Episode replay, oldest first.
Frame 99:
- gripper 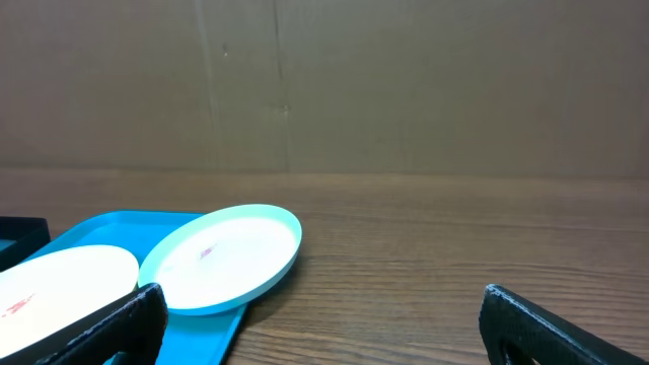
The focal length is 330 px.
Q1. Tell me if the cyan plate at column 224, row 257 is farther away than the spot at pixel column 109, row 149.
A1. No

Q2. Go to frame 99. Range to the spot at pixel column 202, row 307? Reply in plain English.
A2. Its depth is about 30.5cm.

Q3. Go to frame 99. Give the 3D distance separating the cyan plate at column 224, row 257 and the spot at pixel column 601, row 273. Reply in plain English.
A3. Close to 43.7cm.

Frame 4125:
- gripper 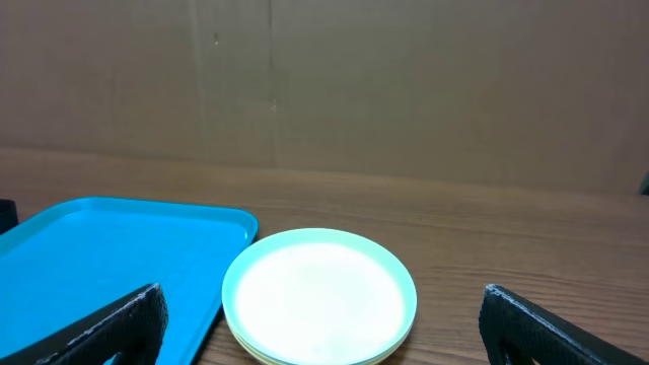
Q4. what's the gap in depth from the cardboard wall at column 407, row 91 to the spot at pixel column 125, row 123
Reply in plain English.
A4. Looks like 9.9cm.

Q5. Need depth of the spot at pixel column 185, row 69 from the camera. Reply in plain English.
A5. 60.4cm from the camera.

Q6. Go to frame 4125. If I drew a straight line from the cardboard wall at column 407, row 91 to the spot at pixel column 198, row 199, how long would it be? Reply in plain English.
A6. It comes to 39.4cm.

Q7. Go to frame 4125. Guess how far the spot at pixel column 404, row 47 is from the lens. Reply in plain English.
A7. Roughly 54.0cm.

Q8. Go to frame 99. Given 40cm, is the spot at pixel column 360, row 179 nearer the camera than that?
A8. No

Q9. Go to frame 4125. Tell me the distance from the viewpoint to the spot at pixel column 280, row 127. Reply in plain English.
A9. Maybe 62.5cm.

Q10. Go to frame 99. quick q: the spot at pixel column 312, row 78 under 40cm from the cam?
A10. No

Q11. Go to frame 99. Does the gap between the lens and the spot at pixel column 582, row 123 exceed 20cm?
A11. Yes

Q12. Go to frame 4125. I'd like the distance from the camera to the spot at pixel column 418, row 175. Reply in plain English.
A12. Around 62.9cm.

